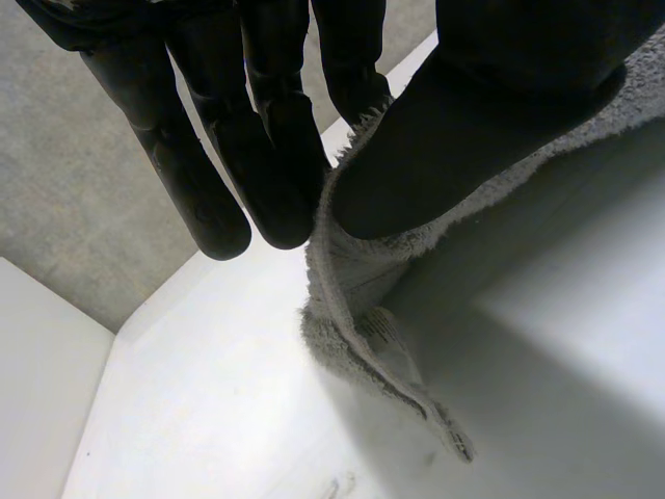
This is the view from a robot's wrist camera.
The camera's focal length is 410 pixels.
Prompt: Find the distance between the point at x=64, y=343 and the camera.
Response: 557 millimeters

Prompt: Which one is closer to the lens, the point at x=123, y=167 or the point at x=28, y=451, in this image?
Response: the point at x=28, y=451

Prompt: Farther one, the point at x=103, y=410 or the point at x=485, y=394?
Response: the point at x=103, y=410

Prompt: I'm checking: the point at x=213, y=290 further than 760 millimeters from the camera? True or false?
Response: false

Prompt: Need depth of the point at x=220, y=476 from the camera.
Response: 242 millimeters

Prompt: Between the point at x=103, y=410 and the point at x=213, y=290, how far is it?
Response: 181 millimeters

